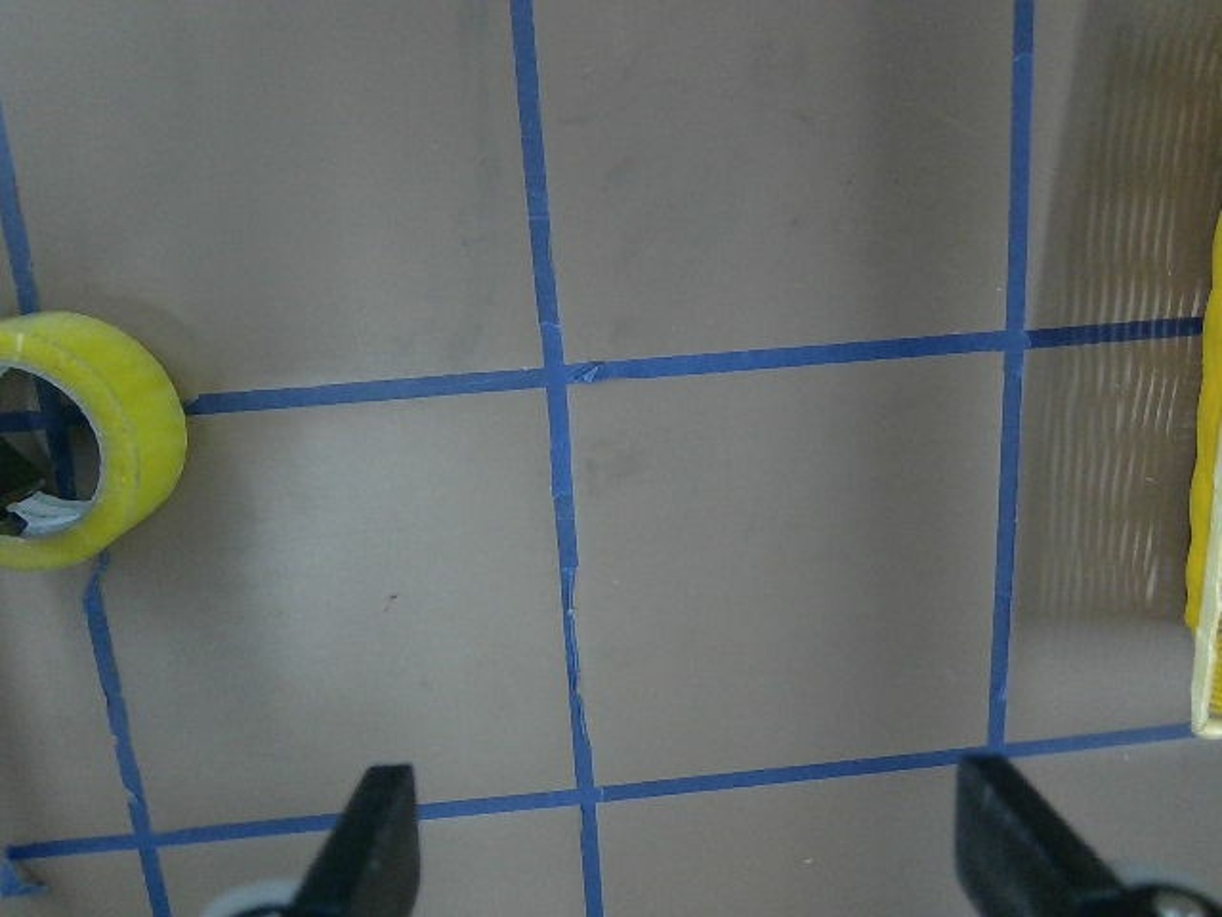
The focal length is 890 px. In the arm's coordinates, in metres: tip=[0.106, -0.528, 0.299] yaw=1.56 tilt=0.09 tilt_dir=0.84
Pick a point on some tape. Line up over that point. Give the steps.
Tape: pixel (86, 358)
Going straight down, the gripper lands at: (598, 470)
Offset right in the image: about -0.221 m
Offset up in the image: about 0.067 m
Image right, in the arm's axes = (cos(yaw), sin(yaw)) = (cos(1.56), sin(1.56)) = (0.011, 1.000)
Image up, in the arm's axes = (-sin(yaw), cos(yaw)) = (-1.000, 0.011)
Move = offset right * image right + offset up * image up = -0.221 * (0.011, 1.000) + 0.067 * (-1.000, 0.011) = (-0.069, -0.220) m
New position = tip + move = (0.106, -0.528) + (-0.069, -0.220) = (0.037, -0.748) m
Length of the move = sqrt((-0.069)^2 + (-0.220)^2) = 0.231 m
Already lined up (within 0.02 m)? 0.231 >= 0.02, so no
